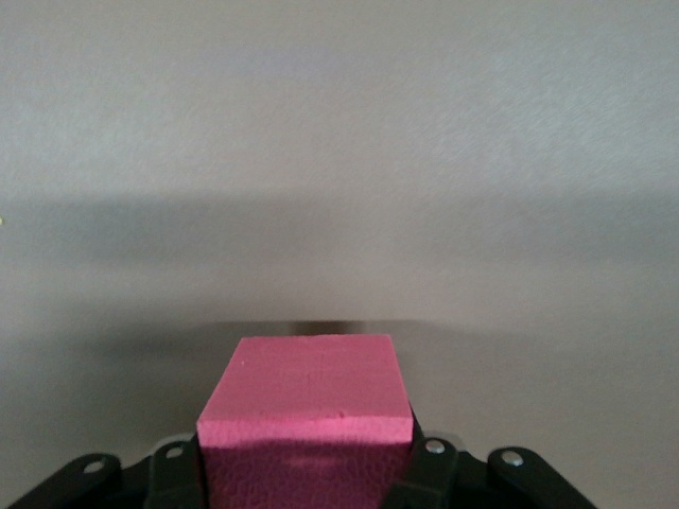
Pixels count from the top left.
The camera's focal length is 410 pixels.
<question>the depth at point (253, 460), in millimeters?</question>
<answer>108</answer>
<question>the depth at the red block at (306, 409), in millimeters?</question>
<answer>110</answer>
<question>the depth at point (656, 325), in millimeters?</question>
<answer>194</answer>
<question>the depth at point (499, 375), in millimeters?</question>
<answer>201</answer>
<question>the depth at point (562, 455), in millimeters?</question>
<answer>208</answer>
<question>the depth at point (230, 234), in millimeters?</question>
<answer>191</answer>
